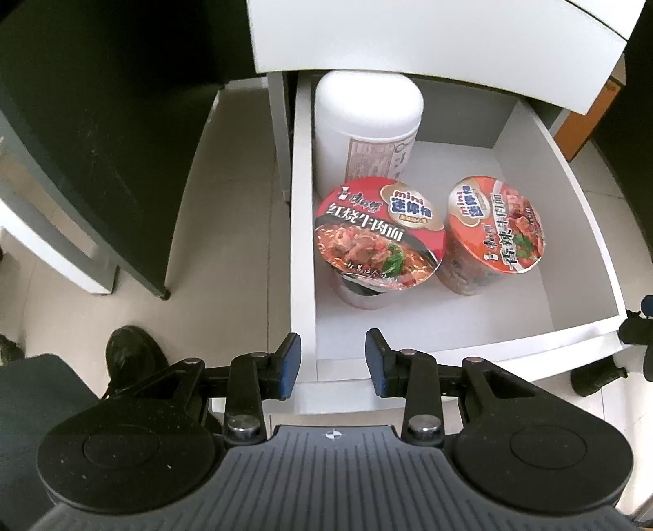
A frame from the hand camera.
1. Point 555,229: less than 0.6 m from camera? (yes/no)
Yes.
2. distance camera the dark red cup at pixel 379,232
0.246 m.
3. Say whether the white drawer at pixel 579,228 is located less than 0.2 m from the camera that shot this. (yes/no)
No.
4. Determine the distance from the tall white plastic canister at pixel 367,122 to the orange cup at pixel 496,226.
0.148 m.
